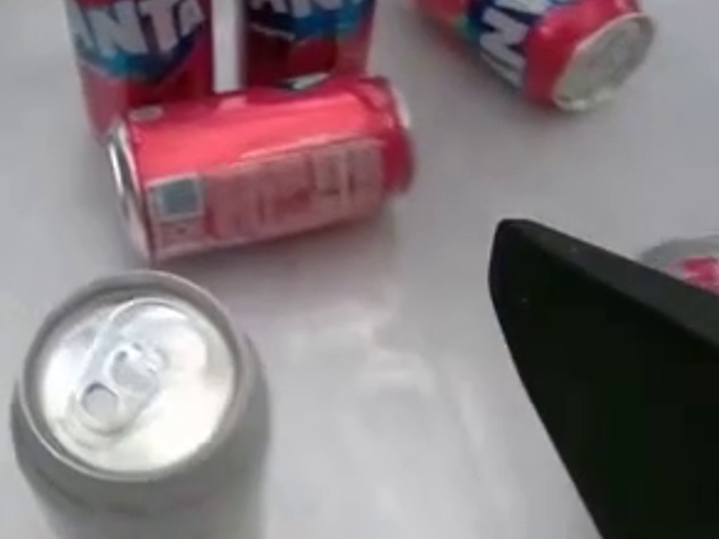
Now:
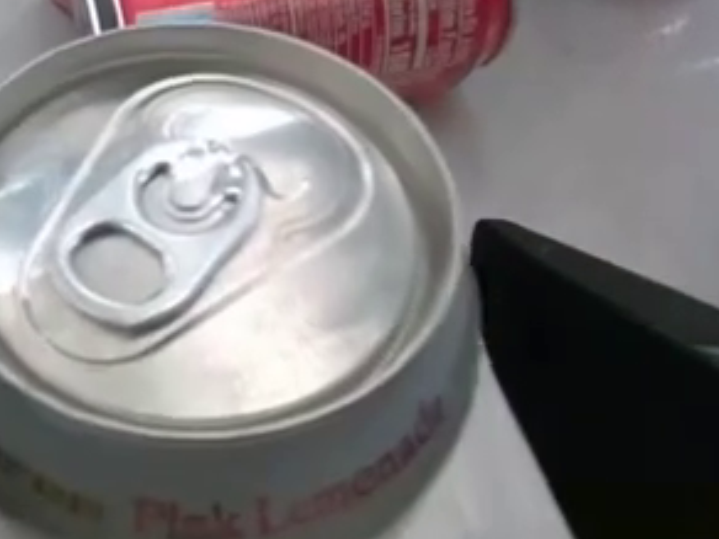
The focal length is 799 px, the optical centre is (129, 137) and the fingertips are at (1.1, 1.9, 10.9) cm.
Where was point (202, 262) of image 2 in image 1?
[137, 402]
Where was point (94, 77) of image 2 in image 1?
[98, 294]
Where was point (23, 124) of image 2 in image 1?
[64, 319]
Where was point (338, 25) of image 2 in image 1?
[285, 186]
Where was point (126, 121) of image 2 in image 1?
[110, 326]
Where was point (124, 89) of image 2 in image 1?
[114, 300]
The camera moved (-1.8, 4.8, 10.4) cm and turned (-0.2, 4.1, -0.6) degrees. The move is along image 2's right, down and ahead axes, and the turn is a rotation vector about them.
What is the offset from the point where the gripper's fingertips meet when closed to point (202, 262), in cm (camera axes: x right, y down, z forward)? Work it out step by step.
In image 1: (137, 402)
Lens distortion: too large to triangulate
Depth by eye ≈ 7.6 cm
Right of the camera = (x - centre x) * depth / focal length = (202 - 129) * 7.6 / 799 = 0.7 cm
Down from the camera = (y - centre y) * depth / focal length = (262 - 137) * 7.6 / 799 = 1.2 cm
From the fingertips = (right, down, depth) - fingertips = (0.7, 1.2, 7.6) - (1.1, 1.9, 10.9) = (-0.4, -0.7, -3.3) cm
Would the fingertips close on that exact spot? maybe
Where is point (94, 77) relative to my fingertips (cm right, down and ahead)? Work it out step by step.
In image 1: (98, 294)
Lens distortion: small
Corrected for the turn = (98, 294) rotated by (0.2, -4.1, 0.6) degrees = (39, 291)
Parallax in y = 291 - 77 = 214 px
Pixels from centre = 291 - 137 = 154 px
Depth = (focal length * move down - pixels from centre * move ahead) / parallax = (799 * 4.8 - 154 * 10.4) / 214 = (3835.2 - 1601.6) / 214 = 2233.6 / 214 = 10.4 cm
Right of the camera = (x - centre x) * depth / focal length = (94 - 129) * 10.4 / 799 = -0.5 cm
Down from the camera = (y - centre y) * depth / focal length = (77 - 137) * 10.4 / 799 = -0.8 cm
From the fingertips = (right, down, depth) - fingertips = (-0.5, -0.8, 10.4) - (1.1, 1.9, 10.9) = (-1.6, -2.7, -0.5) cm
Would the fingertips close on that exact spot? no
